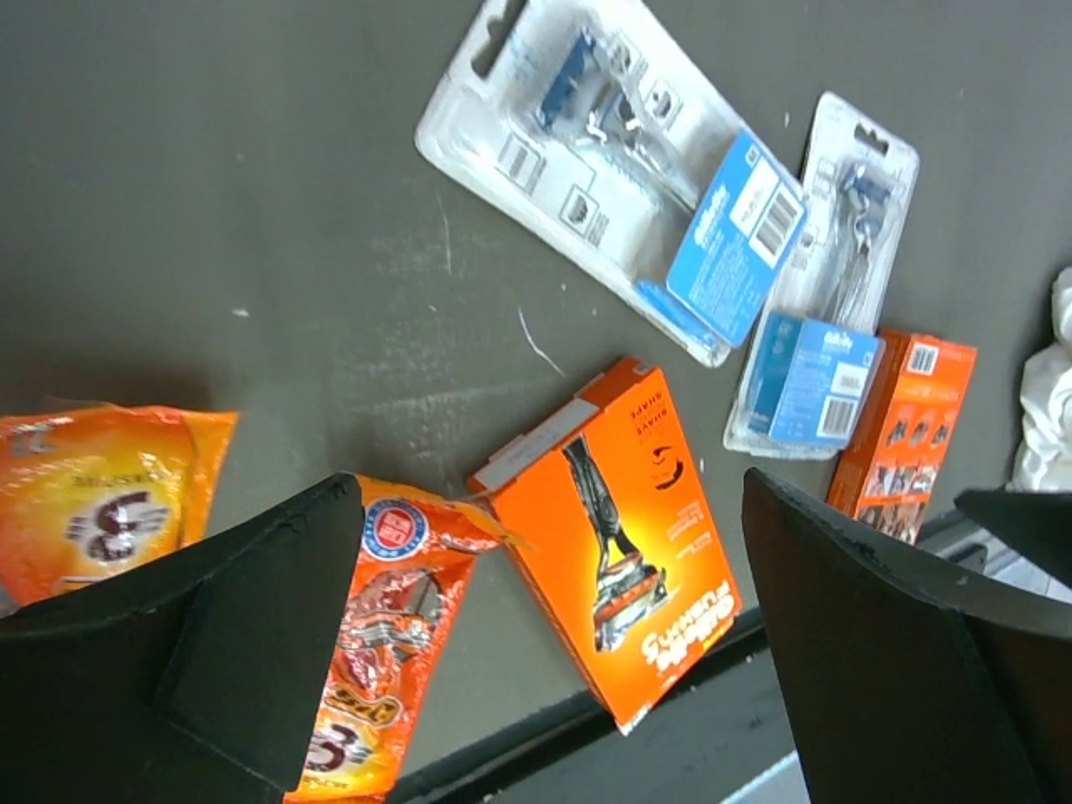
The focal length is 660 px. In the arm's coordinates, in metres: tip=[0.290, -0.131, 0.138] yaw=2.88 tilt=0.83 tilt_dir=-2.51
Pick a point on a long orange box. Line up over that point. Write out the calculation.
Long orange box: at (623, 560)
Spot straight below the gripper: (371, 387)
Error right in the image: about 0.112 m
Error up in the image: about -0.098 m
Image right, in the arm's axes = (cos(yaw), sin(yaw)) = (cos(2.88), sin(2.88)) = (-0.966, 0.259)
Image up, in the arm's axes = (-sin(yaw), cos(yaw)) = (-0.259, -0.966)
Move = error right * image right + error up * image up = 0.112 * (-0.966, 0.259) + (-0.098) * (-0.259, -0.966) = (-0.083, 0.124) m
Target = tip + move = (0.290, -0.131) + (-0.083, 0.124) = (0.207, -0.007) m
Distance to move = sqrt((-0.083)^2 + 0.124^2) = 0.149 m
Lined up already (within 0.02 m)? 0.149 >= 0.02, so no
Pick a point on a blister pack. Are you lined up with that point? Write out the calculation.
Blister pack: at (572, 113)
Spot straight below the gripper: (371, 387)
Error right in the image: about 0.084 m
Error up in the image: about 0.101 m
Image right, in the arm's axes = (cos(yaw), sin(yaw)) = (cos(2.88), sin(2.88)) = (-0.966, 0.259)
Image up, in the arm's axes = (-sin(yaw), cos(yaw)) = (-0.259, -0.966)
Move = error right * image right + error up * image up = 0.084 * (-0.966, 0.259) + 0.101 * (-0.259, -0.966) = (-0.107, -0.076) m
Target = tip + move = (0.290, -0.131) + (-0.107, -0.076) = (0.183, -0.207) m
Distance to move = sqrt((-0.107)^2 + (-0.076)^2) = 0.131 m
Lined up (within 0.02 m)? 0.131 >= 0.02, so no
